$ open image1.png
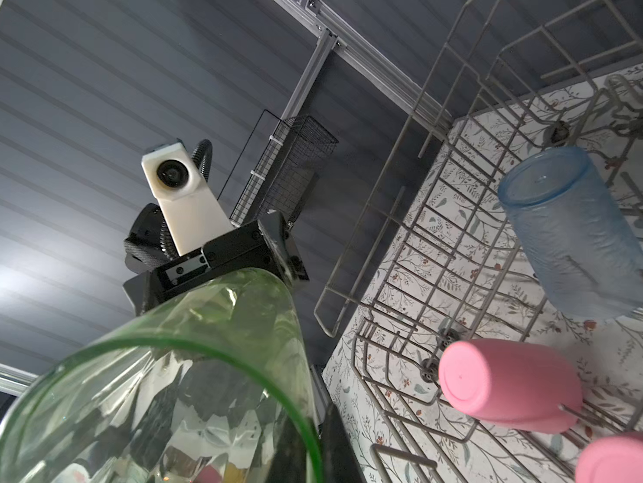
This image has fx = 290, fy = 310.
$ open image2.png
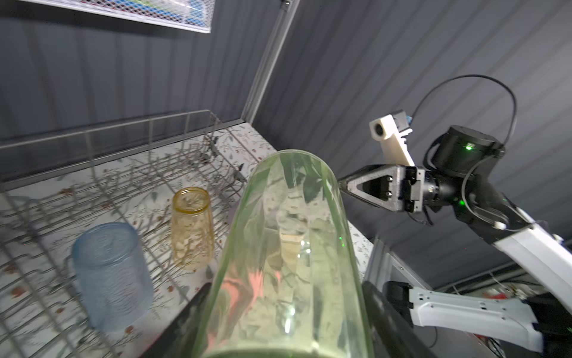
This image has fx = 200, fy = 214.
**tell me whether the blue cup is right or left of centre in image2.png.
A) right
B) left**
B

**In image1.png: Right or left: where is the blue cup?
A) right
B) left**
A

